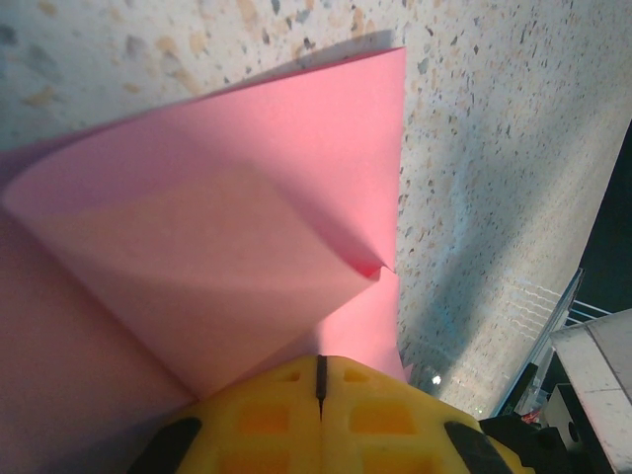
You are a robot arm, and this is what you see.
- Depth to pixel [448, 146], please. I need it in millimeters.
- About 110 mm
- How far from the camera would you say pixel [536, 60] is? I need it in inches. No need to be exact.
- About 6 in
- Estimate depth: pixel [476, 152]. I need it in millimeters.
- About 127 mm
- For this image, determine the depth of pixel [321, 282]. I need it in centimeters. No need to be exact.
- About 8 cm
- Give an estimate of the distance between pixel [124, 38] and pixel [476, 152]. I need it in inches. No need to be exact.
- About 4 in
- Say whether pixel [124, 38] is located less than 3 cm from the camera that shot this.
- No
